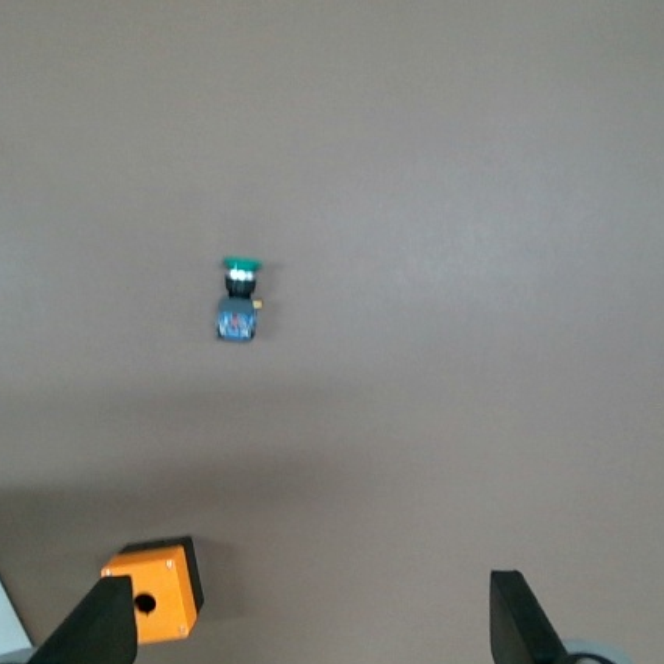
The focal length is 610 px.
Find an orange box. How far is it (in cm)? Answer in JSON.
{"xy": [159, 568], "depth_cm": 57.0}
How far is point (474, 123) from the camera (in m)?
0.59
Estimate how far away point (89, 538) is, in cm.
62.9
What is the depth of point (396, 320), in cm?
60.8
